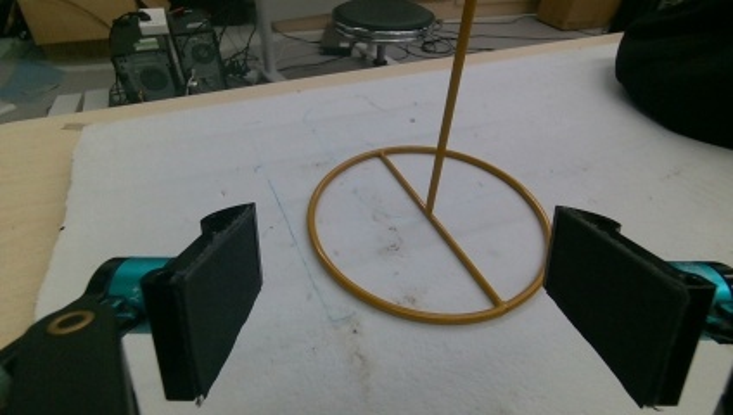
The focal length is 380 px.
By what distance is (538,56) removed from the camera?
488mm

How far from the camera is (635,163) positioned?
313mm

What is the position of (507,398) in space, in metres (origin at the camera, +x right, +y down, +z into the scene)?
(0.064, 0.087, 0.170)

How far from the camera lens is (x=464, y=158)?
11.98 inches

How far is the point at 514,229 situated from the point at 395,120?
0.157m

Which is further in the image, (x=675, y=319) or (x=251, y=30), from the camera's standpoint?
(x=251, y=30)

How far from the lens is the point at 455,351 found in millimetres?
186

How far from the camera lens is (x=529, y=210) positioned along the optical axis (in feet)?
0.870

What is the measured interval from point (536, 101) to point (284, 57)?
76.28 inches

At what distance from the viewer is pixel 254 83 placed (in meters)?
1.813

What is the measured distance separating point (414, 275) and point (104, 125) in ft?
0.995

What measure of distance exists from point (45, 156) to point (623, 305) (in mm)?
416

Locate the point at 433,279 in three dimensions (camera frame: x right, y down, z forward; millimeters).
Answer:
(38, 42, 218)

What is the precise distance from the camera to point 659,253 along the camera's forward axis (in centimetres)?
23.9

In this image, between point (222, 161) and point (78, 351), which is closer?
point (78, 351)

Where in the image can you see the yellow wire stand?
[429,234]

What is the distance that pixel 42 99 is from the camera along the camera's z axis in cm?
167.9

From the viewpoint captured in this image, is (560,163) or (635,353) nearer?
(635,353)
